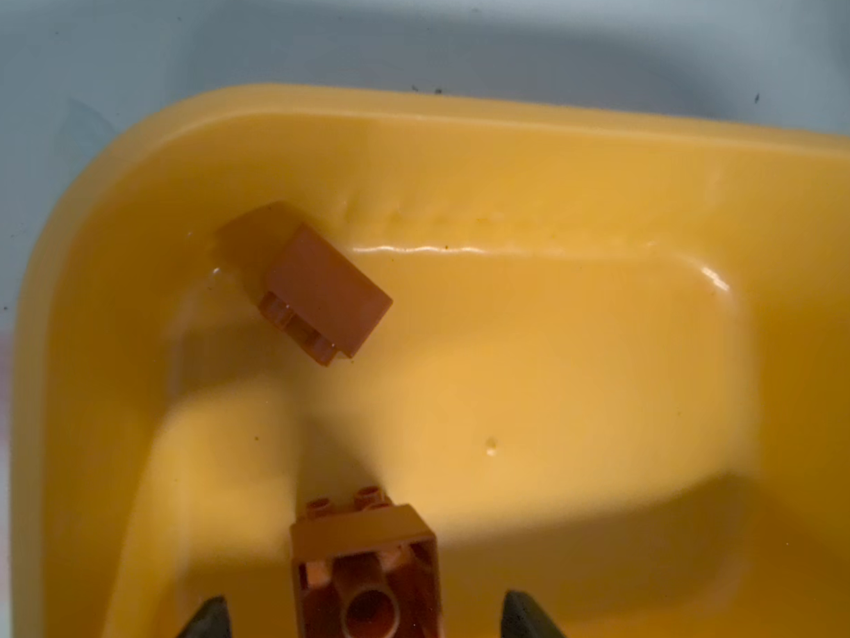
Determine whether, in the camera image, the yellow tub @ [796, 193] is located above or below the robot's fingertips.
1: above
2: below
1: above
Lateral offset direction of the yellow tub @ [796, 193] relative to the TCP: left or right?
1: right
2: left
1: right
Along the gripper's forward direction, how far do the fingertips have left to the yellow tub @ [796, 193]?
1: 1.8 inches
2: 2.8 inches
2: 2.8 inches
